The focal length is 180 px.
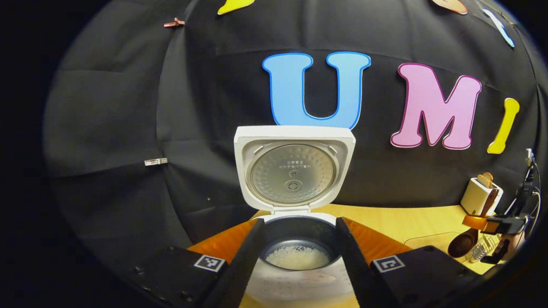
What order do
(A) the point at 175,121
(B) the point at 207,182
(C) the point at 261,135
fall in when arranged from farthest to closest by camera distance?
(B) the point at 207,182
(A) the point at 175,121
(C) the point at 261,135

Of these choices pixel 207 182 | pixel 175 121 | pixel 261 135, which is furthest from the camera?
pixel 207 182

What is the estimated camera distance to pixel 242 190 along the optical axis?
1.276 ft

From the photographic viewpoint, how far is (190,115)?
0.677 m

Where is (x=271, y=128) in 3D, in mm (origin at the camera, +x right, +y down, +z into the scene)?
(-5, -53, 318)

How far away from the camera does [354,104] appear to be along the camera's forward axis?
1.493ft

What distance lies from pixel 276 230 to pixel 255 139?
0.279m

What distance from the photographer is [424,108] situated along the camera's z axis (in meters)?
0.356

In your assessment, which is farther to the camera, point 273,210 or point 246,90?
point 246,90

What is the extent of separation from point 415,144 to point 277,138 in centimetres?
46.1

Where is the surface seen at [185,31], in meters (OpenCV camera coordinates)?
(-0.456, -0.625, 0.537)

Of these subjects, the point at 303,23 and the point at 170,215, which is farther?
the point at 170,215

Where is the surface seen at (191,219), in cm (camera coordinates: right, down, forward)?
(-41.8, 36.4, 73.6)

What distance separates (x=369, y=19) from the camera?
0.312 metres

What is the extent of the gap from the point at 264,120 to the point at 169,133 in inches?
16.57

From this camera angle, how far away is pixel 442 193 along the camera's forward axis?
453 mm

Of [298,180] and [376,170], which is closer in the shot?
[298,180]

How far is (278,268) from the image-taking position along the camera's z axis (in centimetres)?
25.5

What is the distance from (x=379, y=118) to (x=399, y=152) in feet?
0.498

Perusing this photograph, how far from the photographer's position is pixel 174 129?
25.72 inches

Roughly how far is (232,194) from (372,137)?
691 millimetres

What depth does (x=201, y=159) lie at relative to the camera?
2.413 ft

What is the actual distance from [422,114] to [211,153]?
0.829m
